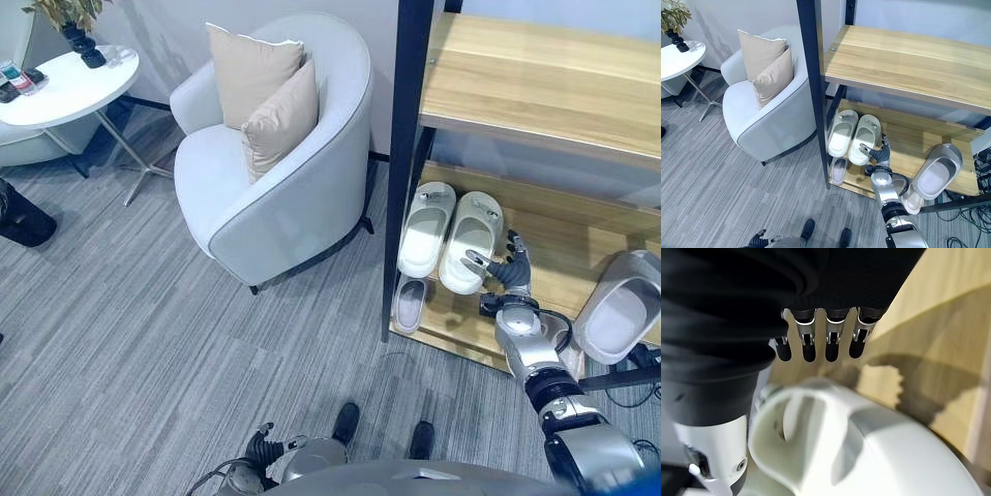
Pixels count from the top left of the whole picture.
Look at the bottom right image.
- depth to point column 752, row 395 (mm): 72
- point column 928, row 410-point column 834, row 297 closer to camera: point column 834, row 297
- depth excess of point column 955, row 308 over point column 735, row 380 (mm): 103
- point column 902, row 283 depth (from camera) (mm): 69
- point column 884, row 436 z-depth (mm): 128
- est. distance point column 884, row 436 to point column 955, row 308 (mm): 150
